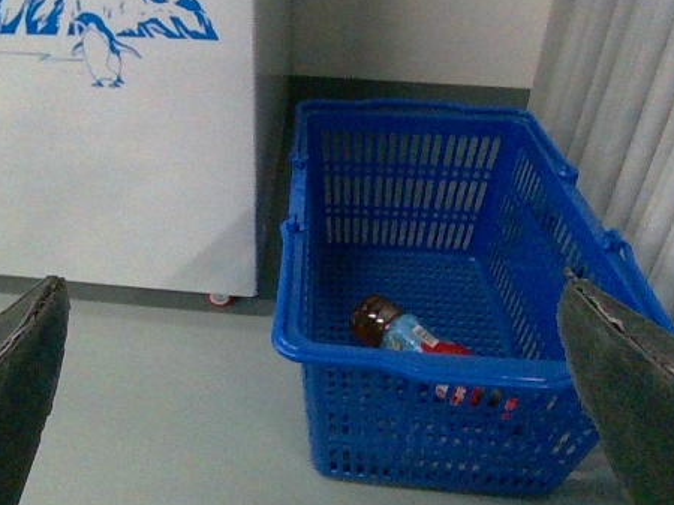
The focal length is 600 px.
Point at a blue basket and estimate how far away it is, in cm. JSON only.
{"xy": [447, 210], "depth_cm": 89.8}
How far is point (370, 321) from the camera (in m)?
0.745
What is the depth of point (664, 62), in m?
0.665
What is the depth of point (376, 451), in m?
0.601
